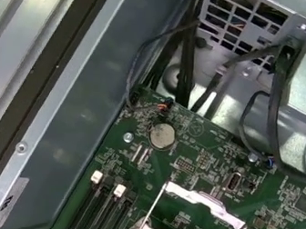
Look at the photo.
Please estimate how far the spot at pixel (73, 13) lies from the green motherboard located at (305, 210). I need it in meters. Roughly is fine. Answer in JSON. Answer: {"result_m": 0.23}
Please estimate how far the spot at pixel (222, 139) lies from the spot at pixel (90, 89). I need it in meters. Roughly is fine. Answer in JSON. Answer: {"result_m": 0.14}
Please estimate how far the spot at pixel (198, 52) lies from the spot at pixel (218, 101). I need it in meters. Roughly is fine. Answer in JSON. Answer: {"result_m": 0.05}
Please estimate how far the spot at pixel (228, 163) lies from the spot at pixel (202, 99). I need it in meters. Roughly is fine. Answer in JSON. Answer: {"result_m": 0.06}
